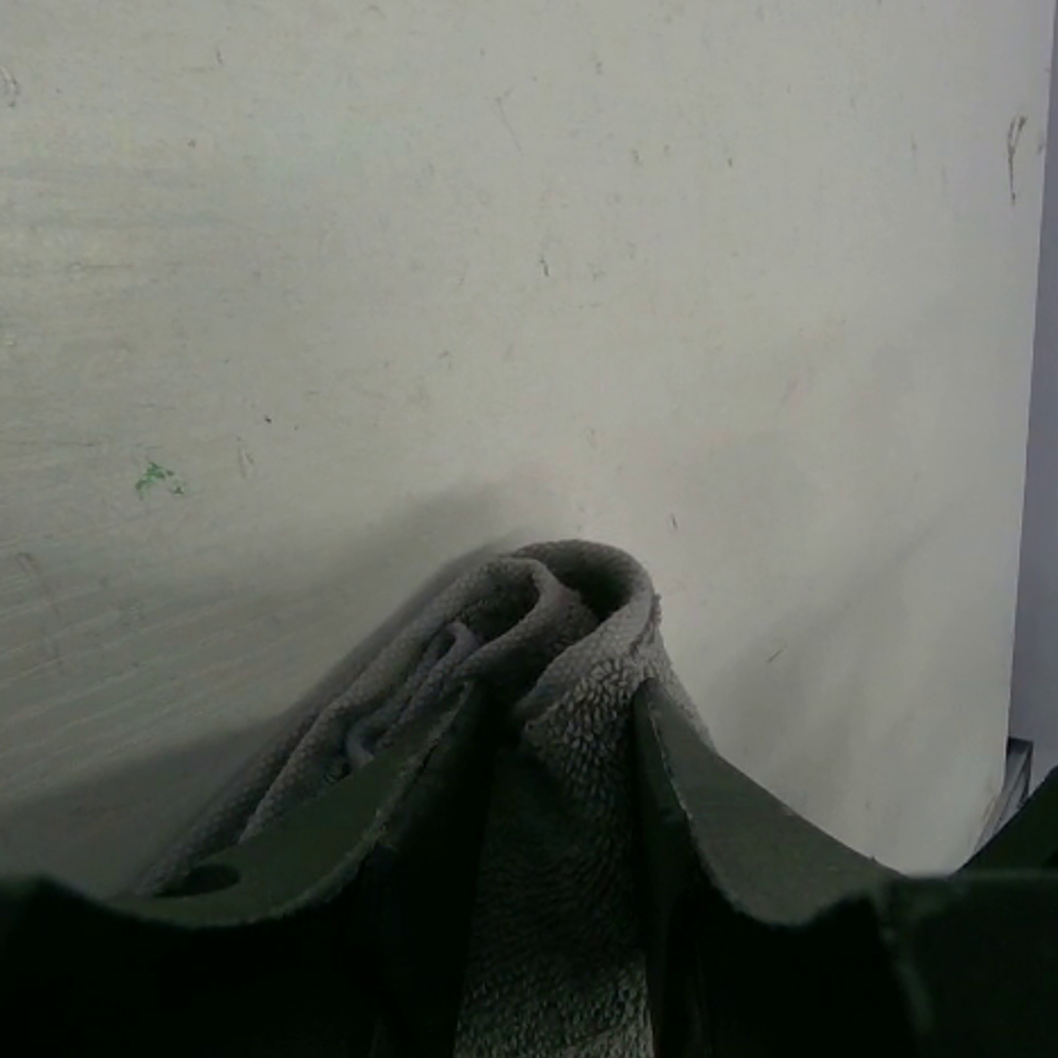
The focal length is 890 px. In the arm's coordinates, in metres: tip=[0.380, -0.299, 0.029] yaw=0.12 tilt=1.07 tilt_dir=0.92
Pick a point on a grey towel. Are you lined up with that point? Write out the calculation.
Grey towel: at (549, 626)
Spot straight below the gripper: (456, 663)
Gap right in the picture ≈ -0.007 m (measured parallel to the ground, though from here the point appears right of the landing spot)
Gap up in the picture ≈ 0.012 m
Picture right, in the arm's axes = (cos(yaw), sin(yaw)) = (cos(0.12), sin(0.12)) = (0.993, 0.120)
Picture up, in the arm's axes = (-sin(yaw), cos(yaw)) = (-0.120, 0.993)
Move = gap right * picture right + gap up * picture up = -0.007 * (0.993, 0.120) + 0.012 * (-0.120, 0.993) = (-0.008, 0.011) m
Goal = tip + move = (0.380, -0.299) + (-0.008, 0.011) = (0.372, -0.288) m
Length of the move = sqrt((-0.008)^2 + 0.011^2) = 0.014 m
Lined up (within 0.02 m)? 0.014 < 0.02, so yes
